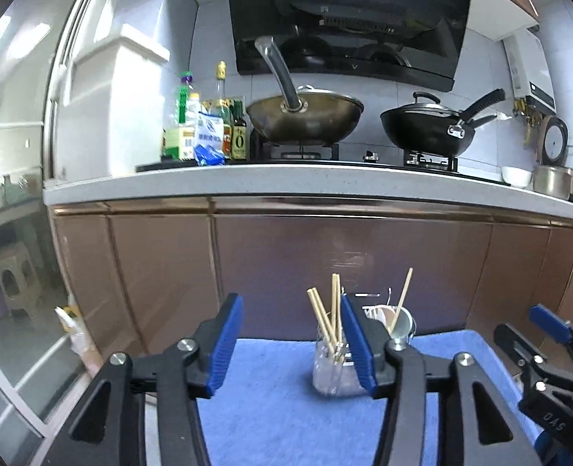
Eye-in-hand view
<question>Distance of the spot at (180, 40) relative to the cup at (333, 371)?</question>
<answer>Straight line: 113.6 centimeters.</answer>
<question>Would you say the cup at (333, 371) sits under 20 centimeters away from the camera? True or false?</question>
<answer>False</answer>
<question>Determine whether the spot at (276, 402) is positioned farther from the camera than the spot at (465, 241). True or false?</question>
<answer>False</answer>
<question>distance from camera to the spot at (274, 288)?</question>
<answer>That's 42.9 centimeters.</answer>
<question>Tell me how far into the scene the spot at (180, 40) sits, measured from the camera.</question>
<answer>66.2 centimeters.</answer>
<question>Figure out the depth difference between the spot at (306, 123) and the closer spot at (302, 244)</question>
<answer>Around 13.0 centimeters, I think.</answer>
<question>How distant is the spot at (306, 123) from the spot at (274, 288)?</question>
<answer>I get 37.8 centimeters.</answer>
